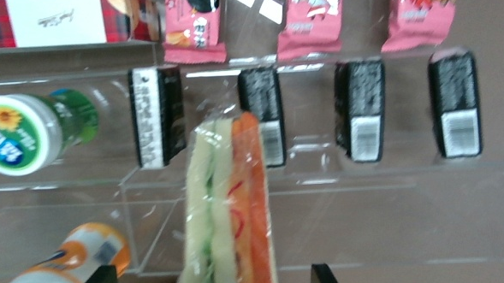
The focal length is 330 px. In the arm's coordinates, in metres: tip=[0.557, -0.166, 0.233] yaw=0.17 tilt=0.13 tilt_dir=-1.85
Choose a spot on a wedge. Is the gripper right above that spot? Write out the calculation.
Wedge: at (227, 240)
Spot straight below the gripper: (223, 237)
Offset right in the picture ≈ 0.002 m
Offset up in the picture ≈ -0.001 m
Picture right, in the arm's axes = (cos(yaw), sin(yaw)) = (cos(0.17), sin(0.17)) = (0.986, 0.169)
Picture up, in the arm's axes = (-sin(yaw), cos(yaw)) = (-0.169, 0.986)
Move = offset right · picture right + offset up · picture up = 0.002 · (0.986, 0.169) + (-0.001) · (-0.169, 0.986) = (0.002, -0.001) m
Goal = tip + move = (0.557, -0.166) + (0.002, -0.001) = (0.559, -0.167) m
Distance to move = √(0.002² + (-0.001)²) = 0.002 m
Lined up (within 0.02 m)? 0.002 < 0.02, so yes
